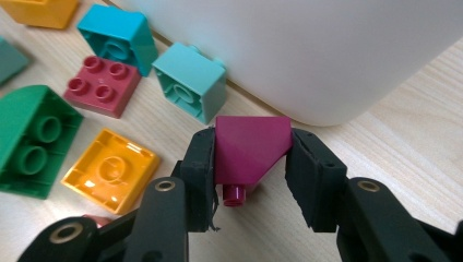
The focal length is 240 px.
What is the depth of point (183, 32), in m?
0.12
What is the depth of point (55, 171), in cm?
12.1
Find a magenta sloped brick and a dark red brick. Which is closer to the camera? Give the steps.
Magenta sloped brick: at (250, 150), depth ≈ 8.4 cm
Dark red brick: at (103, 84), depth ≈ 13.0 cm
Comparison: 8.4 < 13.0
Closer: magenta sloped brick
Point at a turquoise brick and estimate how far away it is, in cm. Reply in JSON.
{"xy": [191, 82], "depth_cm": 11.2}
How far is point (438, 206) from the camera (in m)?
0.12
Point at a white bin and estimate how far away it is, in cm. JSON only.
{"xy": [305, 49], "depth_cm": 8.5}
